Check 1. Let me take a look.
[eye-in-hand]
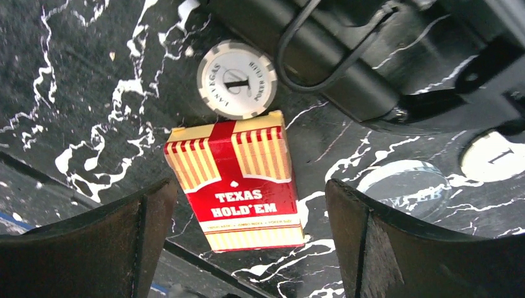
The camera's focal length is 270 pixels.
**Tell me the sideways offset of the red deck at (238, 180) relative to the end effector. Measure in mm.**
6 mm left.

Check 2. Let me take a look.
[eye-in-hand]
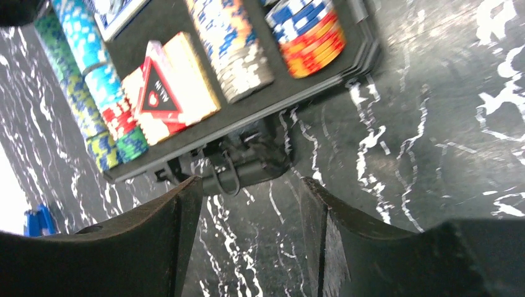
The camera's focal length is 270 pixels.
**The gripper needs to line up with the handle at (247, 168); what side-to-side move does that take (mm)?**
5 mm left.

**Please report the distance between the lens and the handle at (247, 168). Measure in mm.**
About 252 mm.

